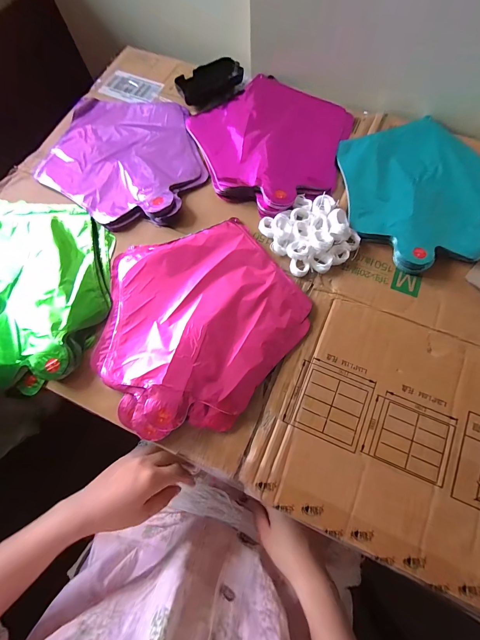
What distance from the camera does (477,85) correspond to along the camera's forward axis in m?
0.526

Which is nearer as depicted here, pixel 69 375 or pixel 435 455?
pixel 435 455

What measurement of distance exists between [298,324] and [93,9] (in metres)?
0.893

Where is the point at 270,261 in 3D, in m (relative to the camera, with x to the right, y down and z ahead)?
(0.039, -0.074, 0.370)

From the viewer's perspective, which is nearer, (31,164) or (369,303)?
(369,303)

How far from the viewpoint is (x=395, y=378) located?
33.1 centimetres

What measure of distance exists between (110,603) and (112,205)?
0.462m

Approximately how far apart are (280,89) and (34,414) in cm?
126.0

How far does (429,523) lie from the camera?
0.293m

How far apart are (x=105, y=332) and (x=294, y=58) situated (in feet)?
2.166

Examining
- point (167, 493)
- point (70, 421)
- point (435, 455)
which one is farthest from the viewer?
point (70, 421)

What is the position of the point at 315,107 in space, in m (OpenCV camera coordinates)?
(0.124, -0.350, 0.481)

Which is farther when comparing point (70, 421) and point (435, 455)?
point (70, 421)

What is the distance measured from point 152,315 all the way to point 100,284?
3.44 inches

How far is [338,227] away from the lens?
0.359 m

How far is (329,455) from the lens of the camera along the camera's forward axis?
313 millimetres

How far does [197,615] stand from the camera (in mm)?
281

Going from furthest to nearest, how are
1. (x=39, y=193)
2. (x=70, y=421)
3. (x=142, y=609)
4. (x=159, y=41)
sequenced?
(x=70, y=421)
(x=159, y=41)
(x=39, y=193)
(x=142, y=609)

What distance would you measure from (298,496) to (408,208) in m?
0.376

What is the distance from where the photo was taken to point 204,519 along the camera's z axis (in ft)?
1.282

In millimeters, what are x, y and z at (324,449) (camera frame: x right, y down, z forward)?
(91, 139, 315)

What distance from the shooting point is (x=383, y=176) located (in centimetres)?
41.2

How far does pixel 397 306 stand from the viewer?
0.357 metres
